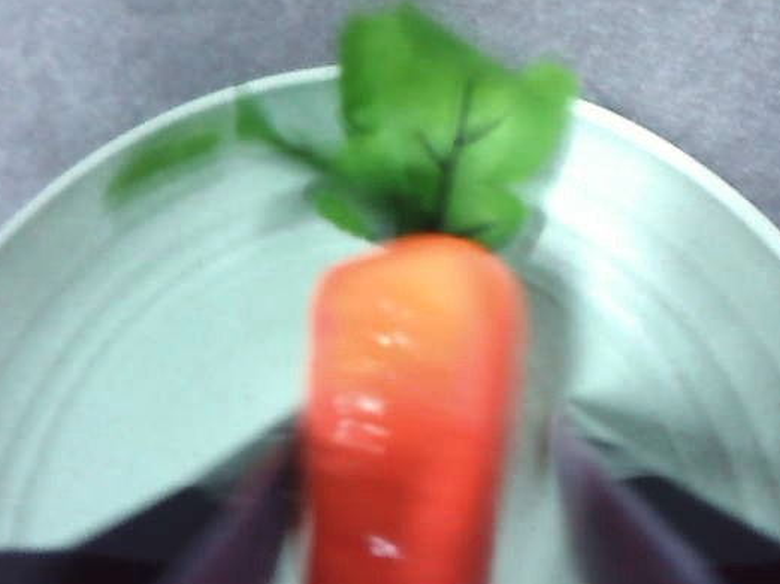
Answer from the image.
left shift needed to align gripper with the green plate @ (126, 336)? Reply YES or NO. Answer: YES
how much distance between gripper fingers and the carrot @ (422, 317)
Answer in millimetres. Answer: 34mm
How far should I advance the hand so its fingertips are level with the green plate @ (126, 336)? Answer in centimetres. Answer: 3.0cm
